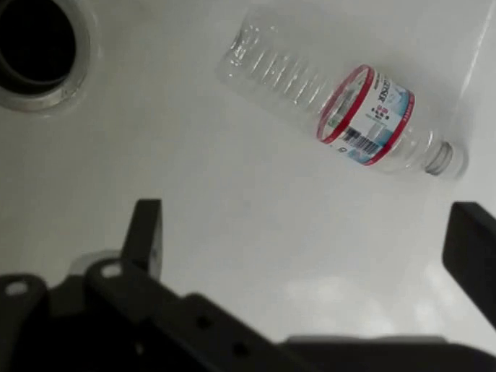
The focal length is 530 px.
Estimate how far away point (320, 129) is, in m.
0.417
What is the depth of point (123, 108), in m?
0.445
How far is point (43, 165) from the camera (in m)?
0.463
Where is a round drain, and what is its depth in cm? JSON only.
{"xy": [22, 28], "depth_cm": 43.6}
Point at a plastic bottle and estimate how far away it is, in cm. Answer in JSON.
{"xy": [349, 107], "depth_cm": 37.4}
